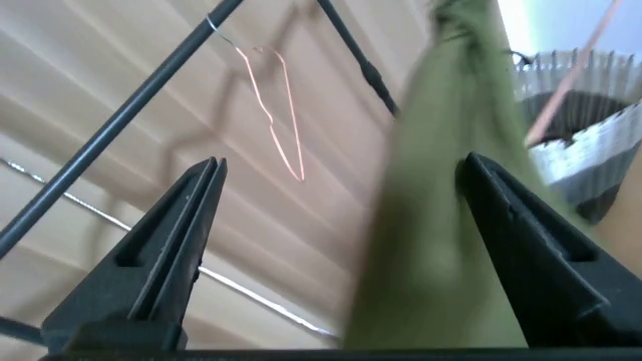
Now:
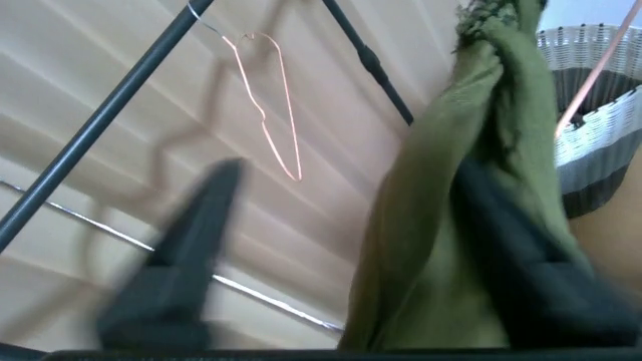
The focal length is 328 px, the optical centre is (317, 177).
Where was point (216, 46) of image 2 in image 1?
[229, 57]
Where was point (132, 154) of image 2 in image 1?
[145, 154]
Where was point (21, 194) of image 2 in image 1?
[42, 185]
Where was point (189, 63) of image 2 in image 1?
[202, 72]
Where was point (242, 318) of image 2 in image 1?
[240, 320]
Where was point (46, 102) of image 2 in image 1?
[70, 102]
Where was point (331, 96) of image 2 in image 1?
[335, 109]
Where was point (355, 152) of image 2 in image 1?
[356, 164]
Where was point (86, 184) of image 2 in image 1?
[102, 178]
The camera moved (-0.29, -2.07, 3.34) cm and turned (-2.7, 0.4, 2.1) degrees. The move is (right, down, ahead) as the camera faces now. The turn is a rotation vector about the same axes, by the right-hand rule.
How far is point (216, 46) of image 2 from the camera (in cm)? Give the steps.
Match in image 1: (229, 57)
Lens distortion: small
Without the rotation = (229, 57) rotated by (2.7, -0.4, -2.1) degrees = (220, 42)
Parallax in x = 220 - 216 = 4 px, too small to triangulate
Depth: about 65.9 cm
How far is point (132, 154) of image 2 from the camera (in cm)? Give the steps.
Match in image 1: (145, 154)
Lens distortion: small
Without the rotation = (145, 154) rotated by (2.7, -0.4, -2.1) degrees = (140, 145)
Parallax in y = 145 - 154 = -9 px, too small to triangulate
Depth: about 61.0 cm
